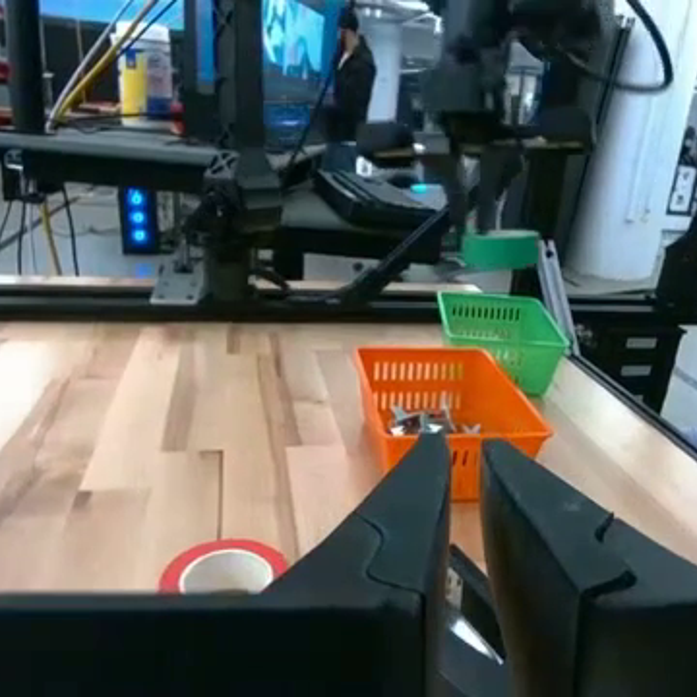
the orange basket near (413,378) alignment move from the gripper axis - 1 centimeter to the left, 14 centimeters down
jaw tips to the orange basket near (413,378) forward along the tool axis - 39 centimeters
